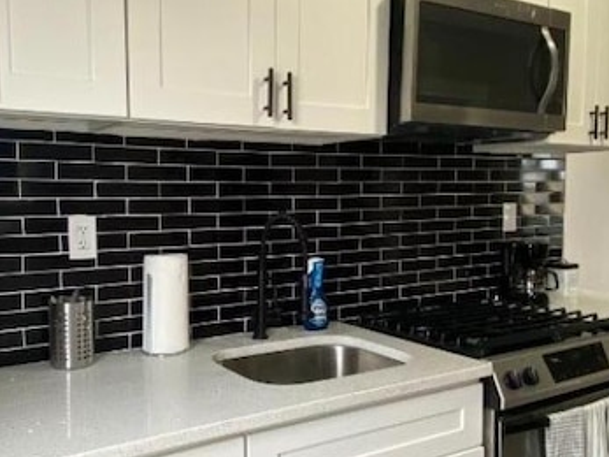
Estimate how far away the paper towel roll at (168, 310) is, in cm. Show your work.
Endpoints: (166, 253), (166, 356)
Physical size ≈ 29.6 cm
Apparent size = 356 − 253 = 103 px
Focal length ≈ 620 px
Depth = focal length × physical size / apparent size = 620 × 29.6 / 103 = 178.2 cm
